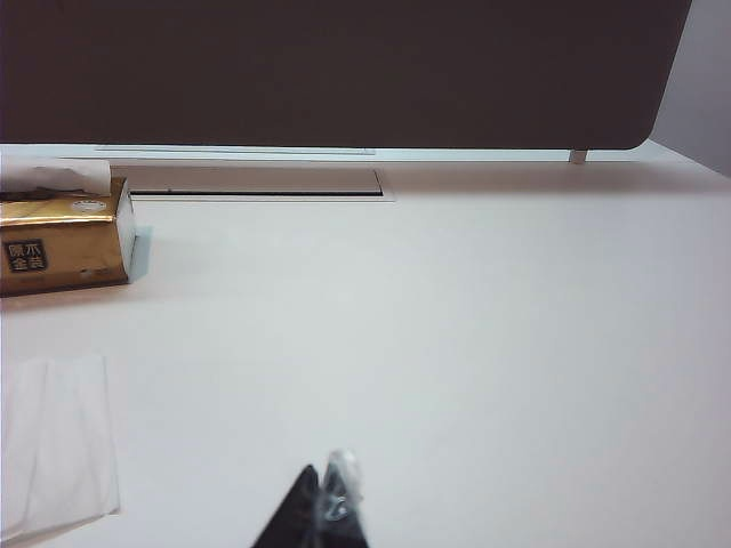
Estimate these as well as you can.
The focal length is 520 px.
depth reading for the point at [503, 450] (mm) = 294
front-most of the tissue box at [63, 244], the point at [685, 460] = point at [685, 460]
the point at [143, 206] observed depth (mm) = 567
